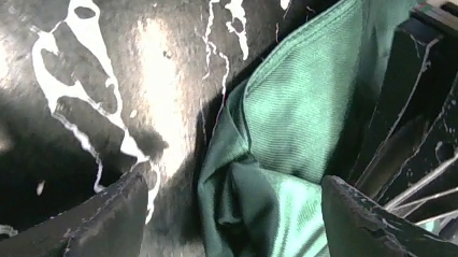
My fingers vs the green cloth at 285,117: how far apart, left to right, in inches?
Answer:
1 inch right
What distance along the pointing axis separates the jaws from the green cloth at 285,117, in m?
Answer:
0.05 meters
